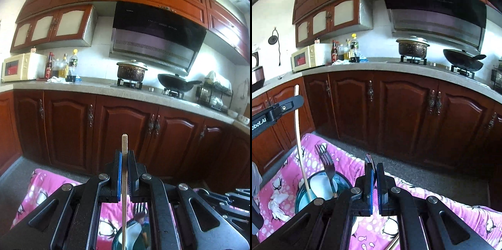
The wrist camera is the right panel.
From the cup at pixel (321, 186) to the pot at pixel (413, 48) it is 34.9 inches.
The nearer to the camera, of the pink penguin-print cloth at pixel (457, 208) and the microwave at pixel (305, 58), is the pink penguin-print cloth.
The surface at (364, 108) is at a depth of 34.7 inches.
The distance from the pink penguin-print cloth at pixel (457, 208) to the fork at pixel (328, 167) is 11.9 inches.
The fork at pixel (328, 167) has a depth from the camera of 7.2 inches.
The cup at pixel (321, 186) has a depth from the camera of 7.3 inches.
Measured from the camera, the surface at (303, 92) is 40.6 inches away.
